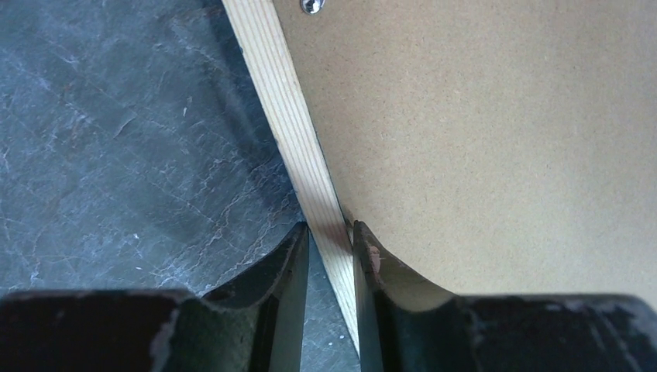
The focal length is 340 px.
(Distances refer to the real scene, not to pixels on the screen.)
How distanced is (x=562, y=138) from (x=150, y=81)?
0.610ft

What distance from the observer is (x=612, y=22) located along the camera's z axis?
0.148m

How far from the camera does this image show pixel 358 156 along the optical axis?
0.485 feet

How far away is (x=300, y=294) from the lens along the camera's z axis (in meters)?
0.112

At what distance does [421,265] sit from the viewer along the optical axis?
17.7 centimetres

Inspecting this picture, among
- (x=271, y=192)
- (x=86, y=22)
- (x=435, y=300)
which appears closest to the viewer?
(x=435, y=300)

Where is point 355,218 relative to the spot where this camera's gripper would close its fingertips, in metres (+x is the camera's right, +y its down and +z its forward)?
(0.012, -0.003, 0.012)

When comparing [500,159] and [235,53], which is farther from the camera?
[500,159]

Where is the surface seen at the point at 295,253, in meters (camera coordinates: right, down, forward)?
(-0.012, 0.021, 0.104)

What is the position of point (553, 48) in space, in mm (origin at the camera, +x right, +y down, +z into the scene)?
(97, -61, 147)

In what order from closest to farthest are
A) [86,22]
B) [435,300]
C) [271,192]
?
[435,300]
[86,22]
[271,192]

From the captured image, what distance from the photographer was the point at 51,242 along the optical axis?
0.432ft

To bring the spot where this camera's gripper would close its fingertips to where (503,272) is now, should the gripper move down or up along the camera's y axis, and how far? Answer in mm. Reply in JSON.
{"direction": "down", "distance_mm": 30}

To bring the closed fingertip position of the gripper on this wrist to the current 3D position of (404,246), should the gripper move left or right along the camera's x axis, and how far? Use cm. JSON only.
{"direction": "right", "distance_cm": 3.8}

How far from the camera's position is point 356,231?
0.130 m

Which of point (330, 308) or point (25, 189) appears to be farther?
point (330, 308)

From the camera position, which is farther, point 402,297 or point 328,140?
point 328,140

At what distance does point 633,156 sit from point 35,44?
271 mm

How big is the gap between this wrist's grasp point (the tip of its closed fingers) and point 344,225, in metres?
0.007

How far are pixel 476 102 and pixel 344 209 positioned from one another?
76 millimetres

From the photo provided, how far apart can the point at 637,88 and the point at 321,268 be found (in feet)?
0.592

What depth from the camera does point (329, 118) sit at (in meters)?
0.139

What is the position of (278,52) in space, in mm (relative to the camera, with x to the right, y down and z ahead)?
(-20, -50, 123)

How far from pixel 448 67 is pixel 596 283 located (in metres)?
0.176

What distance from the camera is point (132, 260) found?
0.468ft

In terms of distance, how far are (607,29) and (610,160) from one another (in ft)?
0.221

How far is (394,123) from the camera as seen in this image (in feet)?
0.474
